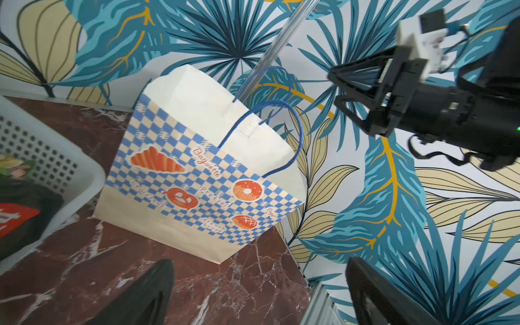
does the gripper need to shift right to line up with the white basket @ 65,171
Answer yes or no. No
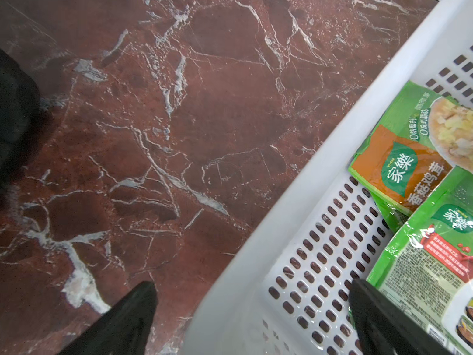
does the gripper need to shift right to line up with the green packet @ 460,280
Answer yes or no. Yes
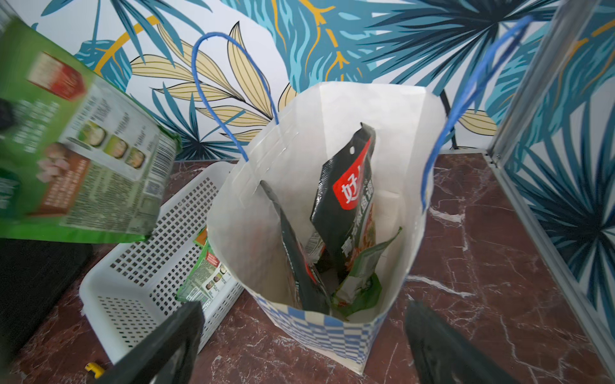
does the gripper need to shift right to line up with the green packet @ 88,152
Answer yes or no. No
